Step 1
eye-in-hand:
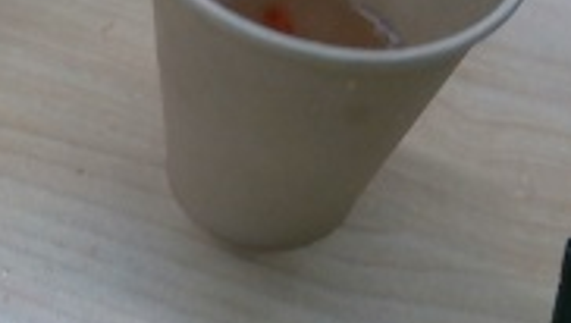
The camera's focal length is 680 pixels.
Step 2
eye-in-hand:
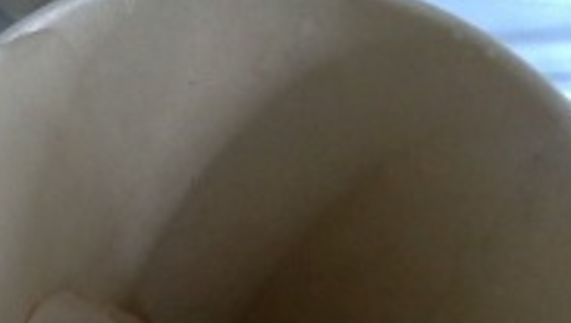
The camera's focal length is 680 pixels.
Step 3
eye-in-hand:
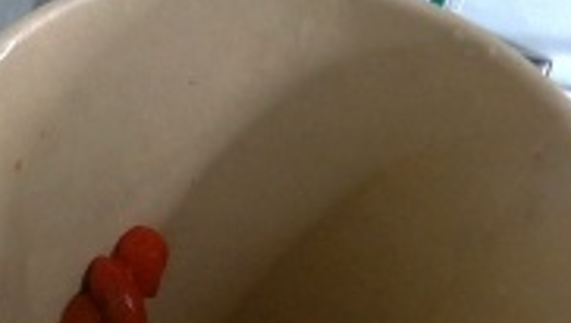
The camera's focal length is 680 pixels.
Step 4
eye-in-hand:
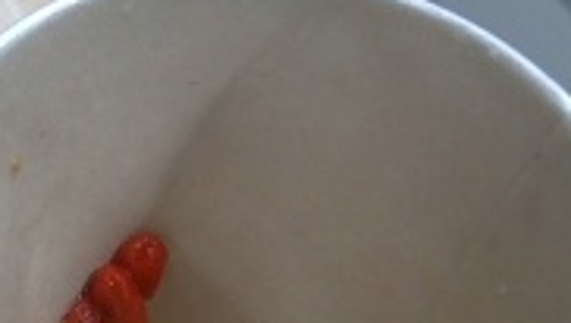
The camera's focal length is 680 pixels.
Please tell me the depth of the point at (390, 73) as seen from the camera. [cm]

In this image, the depth of the point at (390, 73) is roughly 10.0 centimeters.

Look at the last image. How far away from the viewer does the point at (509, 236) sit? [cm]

In camera coordinates, the point at (509, 236) has a depth of 9.4 centimeters.

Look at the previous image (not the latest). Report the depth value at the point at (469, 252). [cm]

The z-distance from the camera to the point at (469, 252) is 9.9 centimeters.

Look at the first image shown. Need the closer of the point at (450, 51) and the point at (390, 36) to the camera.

Comparing how far the point at (450, 51) and the point at (390, 36) are from the camera, the nearer is the point at (450, 51).

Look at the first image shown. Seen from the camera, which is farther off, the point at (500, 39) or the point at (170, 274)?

Of the two, the point at (500, 39) and the point at (170, 274), the farther is the point at (500, 39).

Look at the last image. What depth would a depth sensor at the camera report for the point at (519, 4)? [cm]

The point at (519, 4) appears at a camera distance of 136.3 centimeters.

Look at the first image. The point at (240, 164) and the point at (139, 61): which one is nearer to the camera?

From the camera's viewpoint, the closer of the point at (240, 164) and the point at (139, 61) is the point at (240, 164).

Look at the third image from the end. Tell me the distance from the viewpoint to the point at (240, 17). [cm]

The camera sees the point at (240, 17) at a depth of 9.4 centimeters.

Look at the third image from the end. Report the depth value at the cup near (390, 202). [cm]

The cup near (390, 202) appears at a camera distance of 11.1 centimeters.

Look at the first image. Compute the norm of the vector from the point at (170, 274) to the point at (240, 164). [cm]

The direct distance between the point at (170, 274) and the point at (240, 164) works out to 4.3 centimeters.

